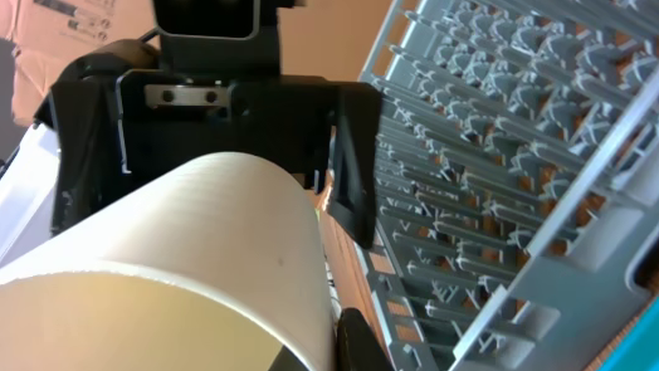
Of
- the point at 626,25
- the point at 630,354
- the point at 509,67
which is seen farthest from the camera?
the point at 509,67

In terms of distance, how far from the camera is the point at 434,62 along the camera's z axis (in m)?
0.624

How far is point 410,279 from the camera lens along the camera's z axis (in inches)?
17.63

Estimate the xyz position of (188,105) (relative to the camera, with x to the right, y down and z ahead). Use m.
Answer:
(-0.066, -0.037, 0.189)

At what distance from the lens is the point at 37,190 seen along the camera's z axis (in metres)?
0.266

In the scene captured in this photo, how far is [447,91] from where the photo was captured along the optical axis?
536 millimetres

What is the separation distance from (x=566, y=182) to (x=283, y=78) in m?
0.265

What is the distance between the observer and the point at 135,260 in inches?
2.39

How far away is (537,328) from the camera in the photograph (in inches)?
11.25

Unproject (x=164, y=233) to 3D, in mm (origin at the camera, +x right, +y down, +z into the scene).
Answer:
(-28, 8, 70)

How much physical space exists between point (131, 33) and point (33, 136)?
0.539 m

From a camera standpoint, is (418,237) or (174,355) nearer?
(174,355)

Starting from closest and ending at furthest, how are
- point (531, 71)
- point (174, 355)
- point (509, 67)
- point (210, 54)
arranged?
point (174, 355) → point (210, 54) → point (531, 71) → point (509, 67)

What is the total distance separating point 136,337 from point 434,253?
40.4 centimetres

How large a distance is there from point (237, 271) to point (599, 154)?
23.7 centimetres

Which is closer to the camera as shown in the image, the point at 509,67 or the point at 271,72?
the point at 271,72

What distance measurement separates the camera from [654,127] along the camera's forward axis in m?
0.227

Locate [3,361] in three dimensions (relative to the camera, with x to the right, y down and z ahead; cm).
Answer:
(-6.3, 3.4, 7.9)

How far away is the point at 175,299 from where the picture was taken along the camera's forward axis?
0.350ft

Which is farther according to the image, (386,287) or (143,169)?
(386,287)

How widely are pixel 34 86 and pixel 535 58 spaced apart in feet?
2.617

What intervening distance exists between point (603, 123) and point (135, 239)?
1.224ft

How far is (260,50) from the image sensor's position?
0.181 metres
